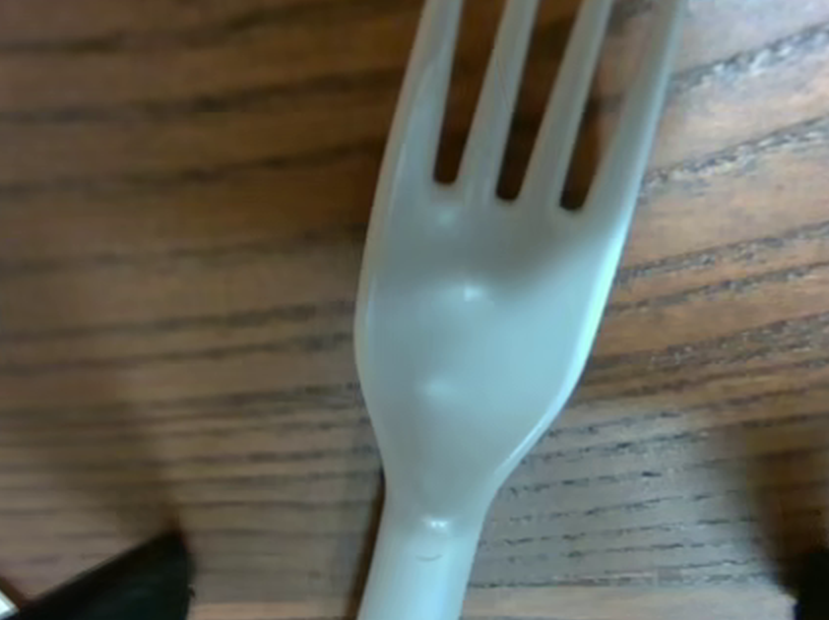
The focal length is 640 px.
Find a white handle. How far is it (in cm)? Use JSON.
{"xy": [426, 548], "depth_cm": 9.2}
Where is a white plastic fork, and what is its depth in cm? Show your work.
Location: (487, 268)
Opposite edges: (358, 299), (585, 359)
Size in pixels = sqrt((585 - 358)^2 + (359 - 299)^2) = 235 px
Actual size ≈ 2.6 cm
Distance from the camera = focal length * actual size / size in pixels = 640 * 2.6 / 235 = 7.1 cm
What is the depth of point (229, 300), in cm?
7.2
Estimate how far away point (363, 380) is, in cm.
7.7
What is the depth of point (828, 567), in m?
0.087
